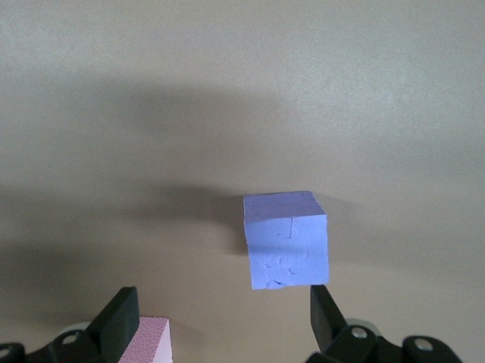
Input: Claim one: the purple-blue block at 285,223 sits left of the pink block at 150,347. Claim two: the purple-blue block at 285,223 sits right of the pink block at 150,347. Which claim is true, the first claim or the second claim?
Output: The second claim
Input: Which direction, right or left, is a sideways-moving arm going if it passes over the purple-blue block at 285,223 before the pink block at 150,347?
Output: Left
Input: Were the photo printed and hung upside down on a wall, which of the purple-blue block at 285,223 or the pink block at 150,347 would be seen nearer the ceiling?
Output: The pink block
